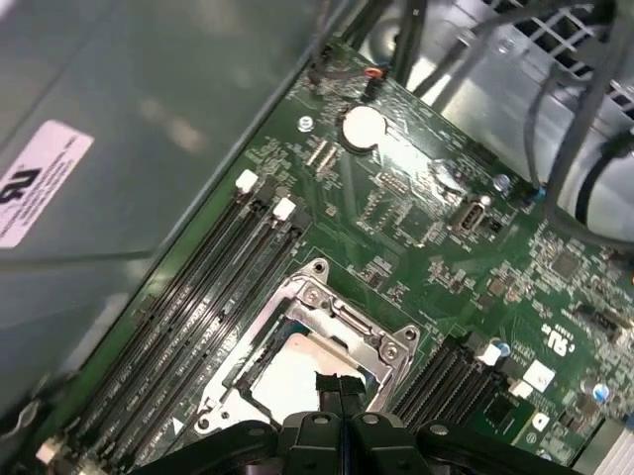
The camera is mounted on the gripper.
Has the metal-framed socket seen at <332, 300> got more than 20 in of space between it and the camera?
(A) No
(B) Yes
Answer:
A
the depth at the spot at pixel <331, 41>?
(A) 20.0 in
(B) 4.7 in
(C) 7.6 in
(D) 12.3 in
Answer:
C
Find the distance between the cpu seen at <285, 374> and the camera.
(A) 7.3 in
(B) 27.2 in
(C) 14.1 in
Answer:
A
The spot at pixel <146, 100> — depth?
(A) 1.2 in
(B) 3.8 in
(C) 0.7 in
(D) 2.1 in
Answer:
B
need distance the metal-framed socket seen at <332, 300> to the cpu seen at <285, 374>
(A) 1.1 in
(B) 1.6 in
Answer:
B
